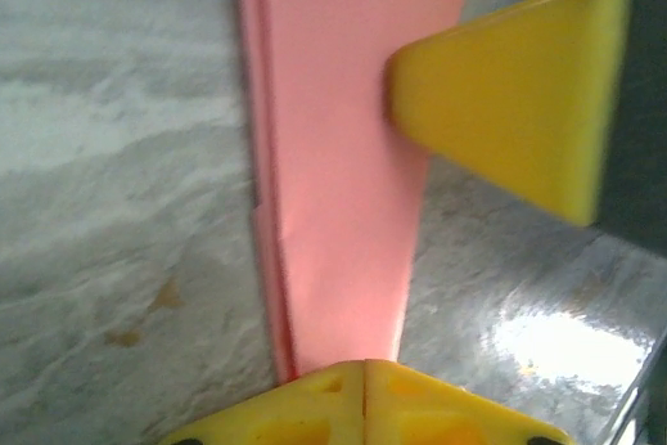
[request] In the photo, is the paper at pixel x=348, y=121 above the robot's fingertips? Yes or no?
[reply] Yes.
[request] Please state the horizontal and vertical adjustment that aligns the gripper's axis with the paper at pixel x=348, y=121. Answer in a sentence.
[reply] The gripper should go 0.3 cm to the left and 4.5 cm up.
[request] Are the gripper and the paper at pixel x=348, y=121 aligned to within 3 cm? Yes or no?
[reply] no
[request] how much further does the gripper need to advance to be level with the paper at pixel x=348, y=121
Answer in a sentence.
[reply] The paper at pixel x=348, y=121 is 1.9 cm ahead.
